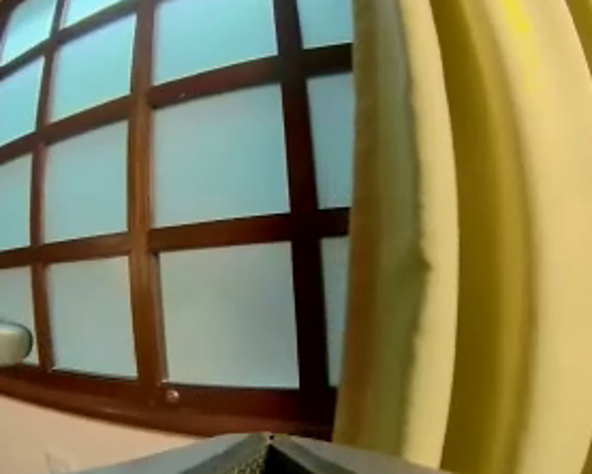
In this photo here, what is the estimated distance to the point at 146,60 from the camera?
54.4cm

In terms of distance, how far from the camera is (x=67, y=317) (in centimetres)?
53.4

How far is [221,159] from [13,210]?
20.91 inches

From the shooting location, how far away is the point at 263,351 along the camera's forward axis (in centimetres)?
46.6

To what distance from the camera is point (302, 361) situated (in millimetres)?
450

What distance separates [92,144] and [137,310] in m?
0.339

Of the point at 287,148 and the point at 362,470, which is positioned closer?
the point at 362,470

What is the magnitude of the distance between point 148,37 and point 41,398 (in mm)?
777

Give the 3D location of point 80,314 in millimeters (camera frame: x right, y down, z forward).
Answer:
(-412, 145, 528)

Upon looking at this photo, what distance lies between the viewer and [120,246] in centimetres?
51.7

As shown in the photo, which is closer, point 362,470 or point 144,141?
point 362,470

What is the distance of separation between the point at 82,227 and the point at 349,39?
1.904 feet

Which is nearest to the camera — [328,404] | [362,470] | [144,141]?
[362,470]

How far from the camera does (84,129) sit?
55.9 centimetres

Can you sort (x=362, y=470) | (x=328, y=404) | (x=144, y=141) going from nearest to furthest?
(x=362, y=470)
(x=328, y=404)
(x=144, y=141)

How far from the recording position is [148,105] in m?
0.534

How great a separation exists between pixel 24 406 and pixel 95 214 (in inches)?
19.23

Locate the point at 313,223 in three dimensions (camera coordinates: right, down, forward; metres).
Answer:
(0.025, -0.020, 0.468)

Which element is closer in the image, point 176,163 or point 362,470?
point 362,470

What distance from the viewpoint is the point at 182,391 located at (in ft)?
1.551

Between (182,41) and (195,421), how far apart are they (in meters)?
0.673

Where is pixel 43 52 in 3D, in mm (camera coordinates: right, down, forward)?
(-604, -472, 609)

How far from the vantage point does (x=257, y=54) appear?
1.675 ft
